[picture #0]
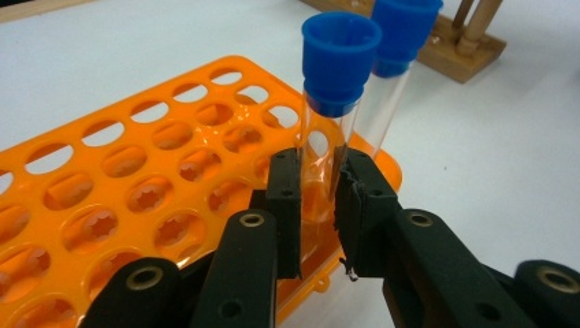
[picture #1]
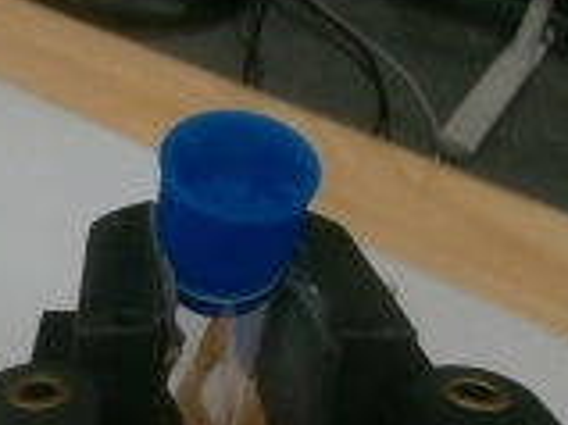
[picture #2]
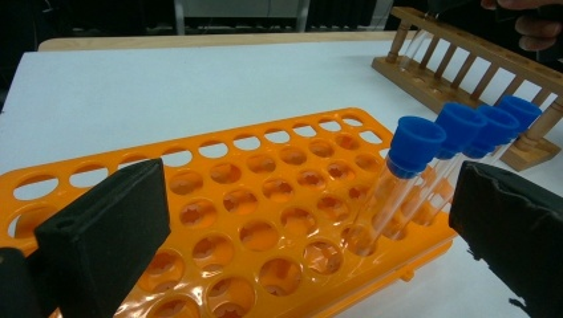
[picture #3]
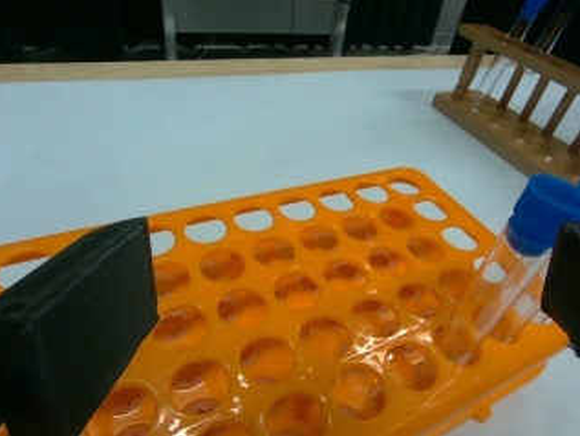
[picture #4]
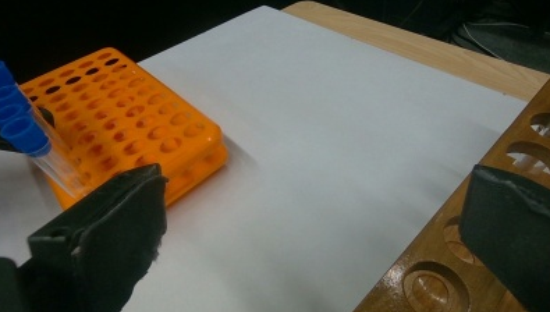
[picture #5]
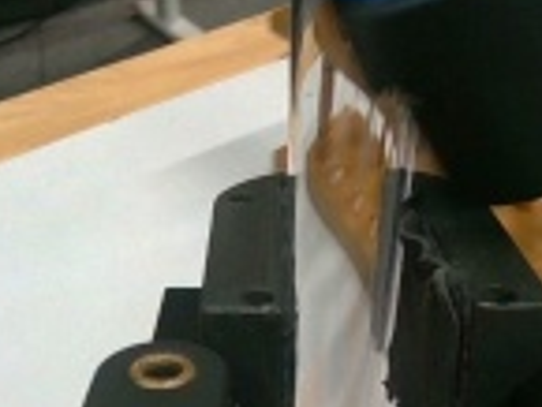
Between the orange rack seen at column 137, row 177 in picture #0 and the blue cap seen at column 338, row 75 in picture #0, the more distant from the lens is the orange rack.
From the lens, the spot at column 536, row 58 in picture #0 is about 27.7 cm away.
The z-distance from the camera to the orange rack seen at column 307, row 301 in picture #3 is 15.8 cm.
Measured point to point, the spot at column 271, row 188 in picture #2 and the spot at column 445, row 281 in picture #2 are 13.2 cm apart.
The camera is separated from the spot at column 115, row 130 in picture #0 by 20.2 cm.
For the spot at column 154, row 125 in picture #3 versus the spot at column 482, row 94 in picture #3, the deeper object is the spot at column 482, row 94 in picture #3.
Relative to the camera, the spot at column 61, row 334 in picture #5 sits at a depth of 31.8 cm.
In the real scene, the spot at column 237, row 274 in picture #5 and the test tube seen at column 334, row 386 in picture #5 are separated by 1.9 cm, point to point.
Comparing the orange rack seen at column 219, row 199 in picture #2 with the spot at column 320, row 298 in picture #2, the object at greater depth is the orange rack seen at column 219, row 199 in picture #2.
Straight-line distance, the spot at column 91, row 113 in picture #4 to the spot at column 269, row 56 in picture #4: 22.9 cm.
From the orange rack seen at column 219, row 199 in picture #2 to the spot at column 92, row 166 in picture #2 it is 7.5 cm.
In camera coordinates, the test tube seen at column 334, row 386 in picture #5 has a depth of 9.0 cm.
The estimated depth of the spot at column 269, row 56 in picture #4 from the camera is 41.3 cm.
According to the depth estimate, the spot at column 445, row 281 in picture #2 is 18.9 cm from the camera.
